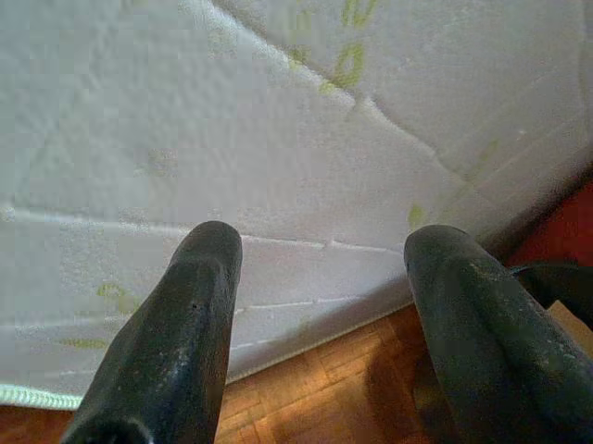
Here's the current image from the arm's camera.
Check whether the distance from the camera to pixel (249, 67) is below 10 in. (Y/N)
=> Y.
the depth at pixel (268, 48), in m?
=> Approximately 0.135 m.
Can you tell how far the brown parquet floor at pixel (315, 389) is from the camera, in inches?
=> Approximately 26.4 in.
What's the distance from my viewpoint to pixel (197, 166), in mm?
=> Approximately 170 mm.
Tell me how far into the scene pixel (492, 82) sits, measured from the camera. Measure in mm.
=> Approximately 202 mm.
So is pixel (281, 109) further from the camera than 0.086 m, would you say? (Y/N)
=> Y.
